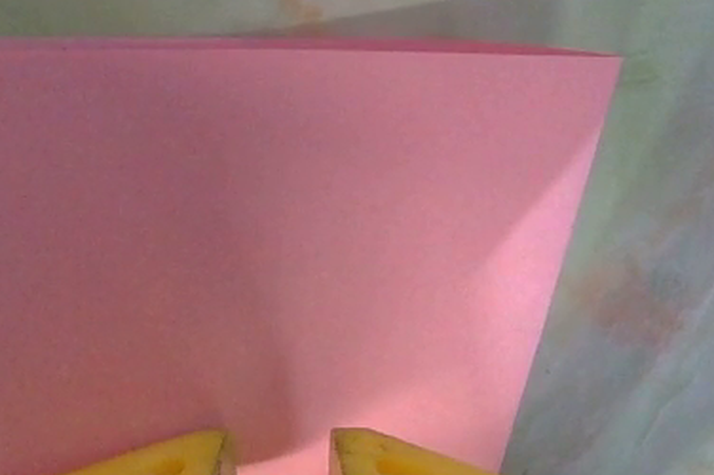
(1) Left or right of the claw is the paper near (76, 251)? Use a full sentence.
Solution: To reach the paper near (76, 251), the hand has to go left.
